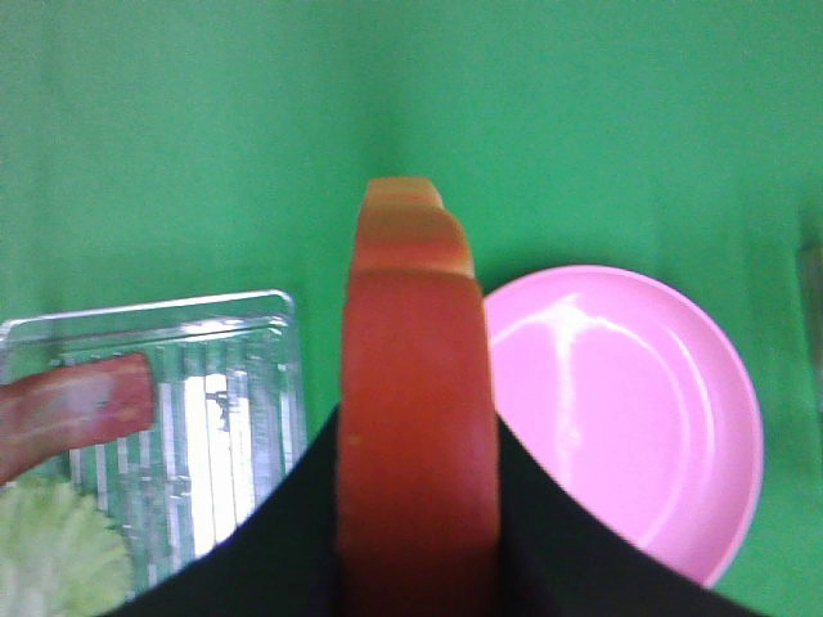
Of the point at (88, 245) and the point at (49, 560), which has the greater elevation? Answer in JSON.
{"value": "point at (49, 560)"}
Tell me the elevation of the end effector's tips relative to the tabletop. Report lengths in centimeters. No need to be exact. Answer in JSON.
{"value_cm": 25}
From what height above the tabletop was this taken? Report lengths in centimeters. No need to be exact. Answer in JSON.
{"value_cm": 37}
